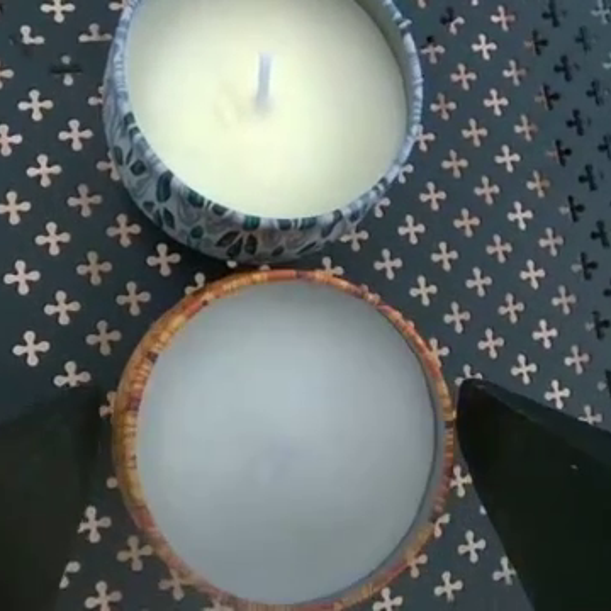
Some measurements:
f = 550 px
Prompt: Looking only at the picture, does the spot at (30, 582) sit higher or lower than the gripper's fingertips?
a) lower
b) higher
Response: a

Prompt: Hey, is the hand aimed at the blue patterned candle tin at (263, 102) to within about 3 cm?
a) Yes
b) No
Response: b

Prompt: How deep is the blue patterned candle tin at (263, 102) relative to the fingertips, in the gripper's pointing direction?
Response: 16 mm

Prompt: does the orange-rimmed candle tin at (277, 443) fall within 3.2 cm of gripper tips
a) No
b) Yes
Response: b

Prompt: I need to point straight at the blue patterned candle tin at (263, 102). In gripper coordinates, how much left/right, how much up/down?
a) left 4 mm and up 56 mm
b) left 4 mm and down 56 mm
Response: a

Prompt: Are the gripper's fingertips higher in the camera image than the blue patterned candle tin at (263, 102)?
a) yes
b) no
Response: b

